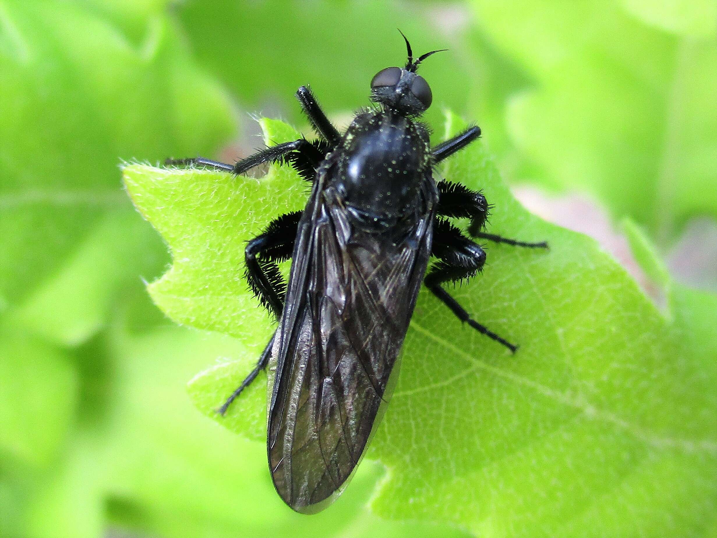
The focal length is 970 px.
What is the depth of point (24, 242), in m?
0.032
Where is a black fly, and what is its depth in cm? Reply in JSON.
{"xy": [355, 276], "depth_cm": 2.8}
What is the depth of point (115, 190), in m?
0.035
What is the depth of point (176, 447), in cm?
3.7
